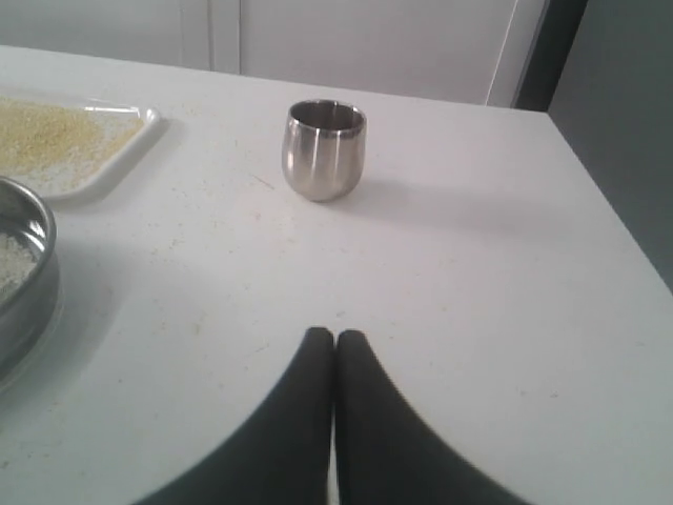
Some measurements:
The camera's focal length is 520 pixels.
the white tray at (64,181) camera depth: 46.2 cm
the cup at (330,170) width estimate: 7.1 cm
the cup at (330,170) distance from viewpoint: 44.5 cm
